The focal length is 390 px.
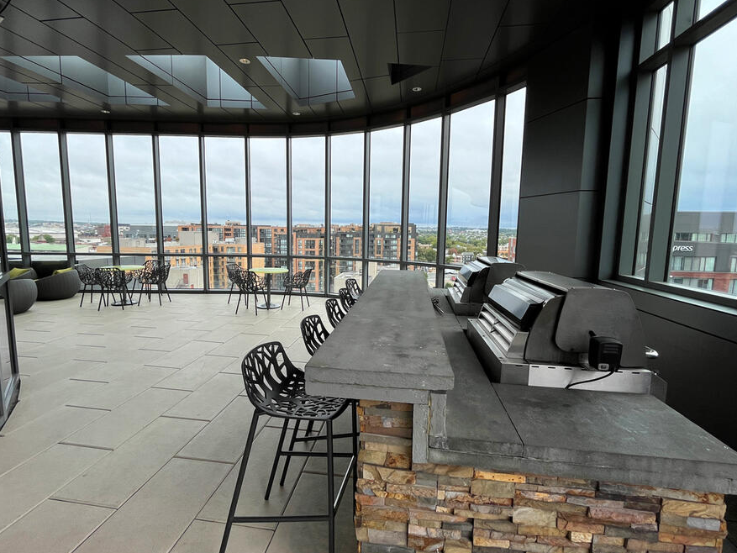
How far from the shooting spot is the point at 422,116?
6.13 m

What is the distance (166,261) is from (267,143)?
10.8 ft

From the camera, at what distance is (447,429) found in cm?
135

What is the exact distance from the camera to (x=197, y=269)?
827 cm

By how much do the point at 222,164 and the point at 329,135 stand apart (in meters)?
2.34

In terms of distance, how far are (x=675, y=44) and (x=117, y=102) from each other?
23.9 feet

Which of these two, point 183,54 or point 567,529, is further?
point 183,54

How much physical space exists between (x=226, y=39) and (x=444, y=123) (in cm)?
321

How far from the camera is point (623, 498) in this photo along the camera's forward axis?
126 cm

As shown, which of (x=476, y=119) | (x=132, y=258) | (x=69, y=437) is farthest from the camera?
(x=132, y=258)

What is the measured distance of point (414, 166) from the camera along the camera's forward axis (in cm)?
651

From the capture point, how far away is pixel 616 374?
1683 mm

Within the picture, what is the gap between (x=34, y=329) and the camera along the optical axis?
533 cm

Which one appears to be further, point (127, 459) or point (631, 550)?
point (127, 459)

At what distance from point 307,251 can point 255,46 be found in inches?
170

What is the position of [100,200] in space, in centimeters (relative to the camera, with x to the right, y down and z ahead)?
(-551, -157, 781)

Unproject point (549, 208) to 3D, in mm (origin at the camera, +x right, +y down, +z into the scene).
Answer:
(1821, -698, 3967)

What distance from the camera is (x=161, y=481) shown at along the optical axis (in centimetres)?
223

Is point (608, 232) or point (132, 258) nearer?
point (608, 232)

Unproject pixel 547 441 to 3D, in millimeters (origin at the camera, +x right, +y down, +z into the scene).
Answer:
(575, 531, 1277)

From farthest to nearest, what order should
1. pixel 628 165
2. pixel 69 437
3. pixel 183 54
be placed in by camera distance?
pixel 183 54, pixel 628 165, pixel 69 437

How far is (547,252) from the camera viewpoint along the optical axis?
13.1 feet

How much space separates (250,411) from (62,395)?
5.59 ft
